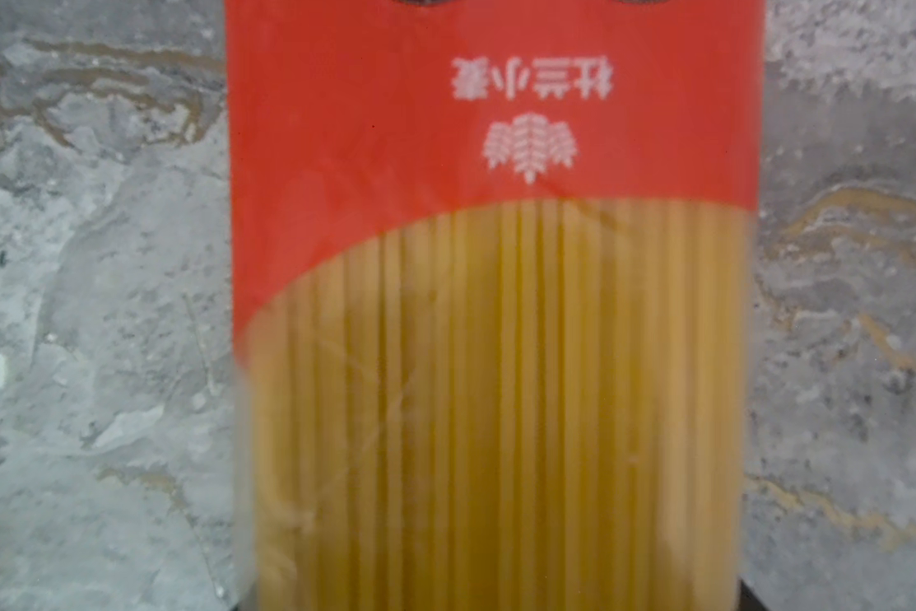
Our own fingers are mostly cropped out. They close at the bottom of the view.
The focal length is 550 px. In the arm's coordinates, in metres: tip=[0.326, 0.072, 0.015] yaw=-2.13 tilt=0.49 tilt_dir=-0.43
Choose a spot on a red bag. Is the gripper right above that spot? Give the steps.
Red bag: at (492, 88)
Going straight down, the gripper lands at: (477, 572)
Error right in the picture: about 0.005 m
Error up in the picture: about 0.068 m
Picture right, in the arm's axes = (cos(yaw), sin(yaw)) = (cos(-2.13), sin(-2.13)) = (-0.531, -0.848)
Picture up, in the arm's axes = (-sin(yaw), cos(yaw)) = (0.848, -0.531)
Move = error right * picture right + error up * picture up = 0.005 * (-0.531, -0.848) + 0.068 * (0.848, -0.531) = (0.055, -0.040) m
Target = tip + move = (0.326, 0.072) + (0.055, -0.040) = (0.381, 0.032) m
Distance to move = sqrt(0.055^2 + (-0.040)^2) = 0.068 m
Lined up (within 0.02 m)? 0.068 >= 0.02, so no
